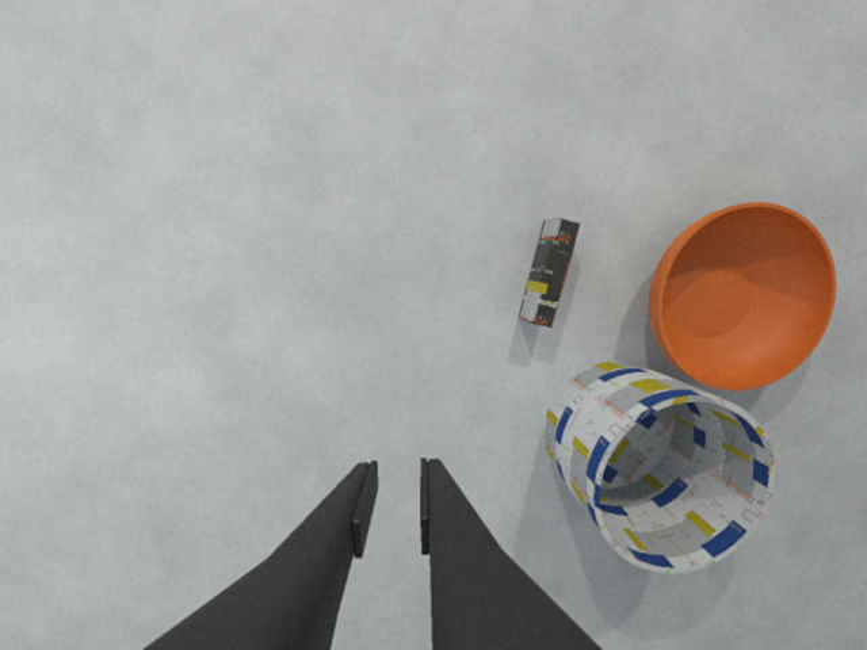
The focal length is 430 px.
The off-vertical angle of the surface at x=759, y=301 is 65°.
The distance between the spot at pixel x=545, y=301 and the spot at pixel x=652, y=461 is 162 millimetres.
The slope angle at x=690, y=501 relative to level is 89°.
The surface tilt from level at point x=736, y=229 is 37°.
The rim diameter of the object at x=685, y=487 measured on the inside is 100 millimetres.
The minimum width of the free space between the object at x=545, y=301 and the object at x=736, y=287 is 57 millimetres.
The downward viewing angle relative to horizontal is 80°.
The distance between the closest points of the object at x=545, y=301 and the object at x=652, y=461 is 48 millimetres.
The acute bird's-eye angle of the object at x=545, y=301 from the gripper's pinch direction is 74°.
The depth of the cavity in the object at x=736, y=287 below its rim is 34 millimetres.
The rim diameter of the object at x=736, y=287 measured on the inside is 118 millimetres.
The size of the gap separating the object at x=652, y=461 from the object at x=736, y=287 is 7 millimetres.
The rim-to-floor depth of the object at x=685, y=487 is 85 millimetres.
